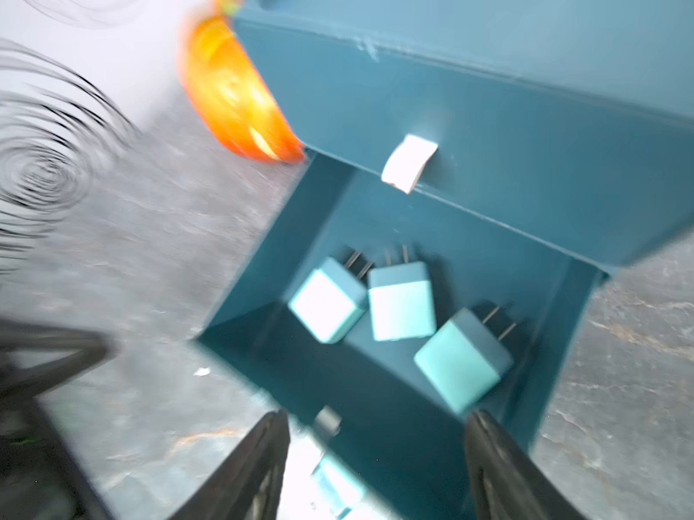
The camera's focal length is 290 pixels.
### Quick one: lateral offset from the jaws to the orange pumpkin located at (233,100)? In centimeters, please.
Left 14.5 cm.

### What's the forward offset of the orange pumpkin located at (233,100) from the fingertips along the tool axis? In centimeters, please.
26.1 cm.

### For the tool to point directly at the orange pumpkin located at (233,100), does it move up or down in the camera picture?
Up.

